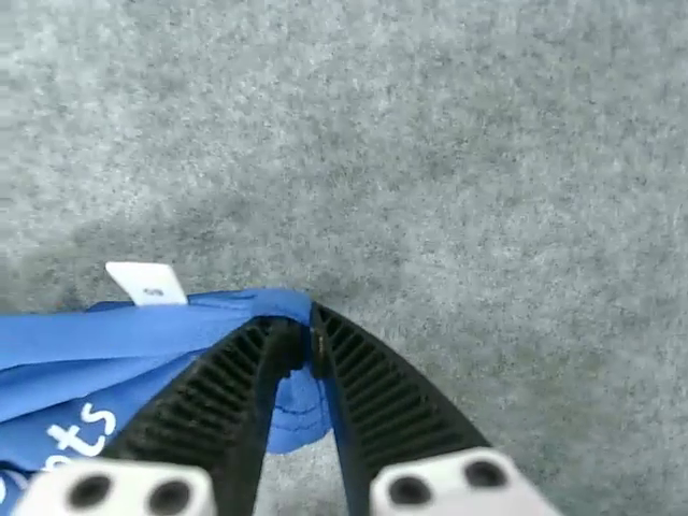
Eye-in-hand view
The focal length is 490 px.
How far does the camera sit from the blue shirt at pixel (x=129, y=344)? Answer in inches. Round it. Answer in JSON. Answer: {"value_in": 6}
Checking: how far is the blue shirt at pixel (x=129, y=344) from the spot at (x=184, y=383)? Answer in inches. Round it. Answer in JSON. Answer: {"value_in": 2}
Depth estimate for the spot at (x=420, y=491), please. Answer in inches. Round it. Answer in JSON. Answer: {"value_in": 3}
